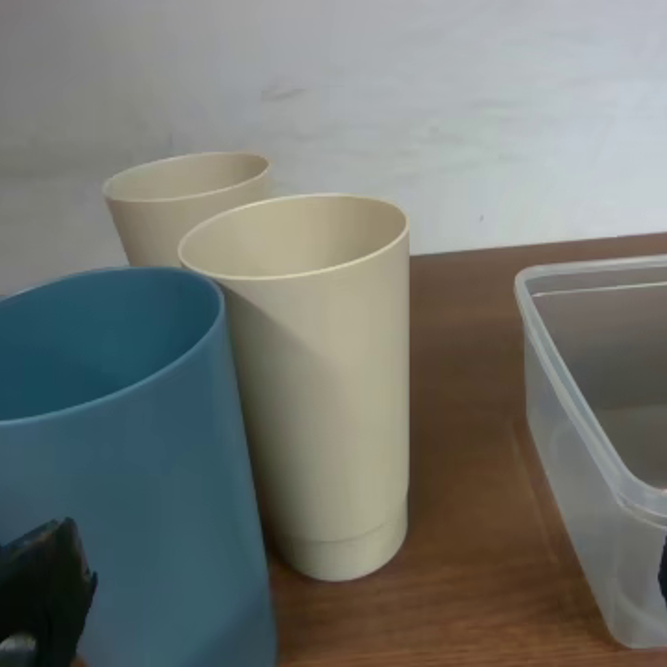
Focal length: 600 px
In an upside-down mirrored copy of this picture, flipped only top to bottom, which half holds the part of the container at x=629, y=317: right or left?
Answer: right
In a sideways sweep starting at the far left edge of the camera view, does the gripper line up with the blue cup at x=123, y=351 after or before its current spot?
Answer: before
